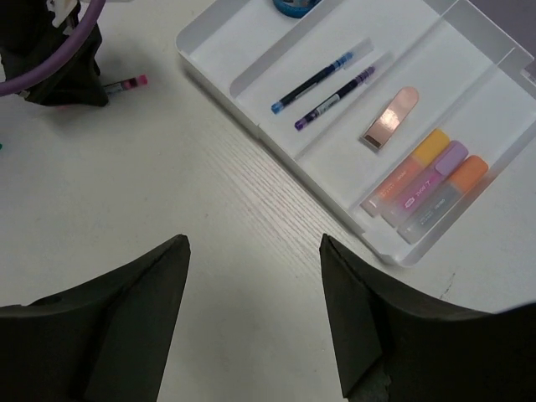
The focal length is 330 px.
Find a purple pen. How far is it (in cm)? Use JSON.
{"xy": [335, 98], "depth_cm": 36.7}
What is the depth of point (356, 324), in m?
0.091
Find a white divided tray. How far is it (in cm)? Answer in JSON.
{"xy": [239, 50], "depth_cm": 38.4}
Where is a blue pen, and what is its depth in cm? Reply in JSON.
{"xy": [311, 82], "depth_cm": 37.2}
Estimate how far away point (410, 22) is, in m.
0.387
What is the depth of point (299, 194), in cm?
36.3
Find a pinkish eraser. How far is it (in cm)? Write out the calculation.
Pixel: (391, 120)
Endpoints: (371, 143), (414, 88)
Size in the image = sqrt((414 - 371)**2 + (143 - 88)**2) = 70 px
Physical size ~ 7.0 cm
Depth = focal length * physical size / size in the image = 330 * 7.0 / 70 = 33.0 cm
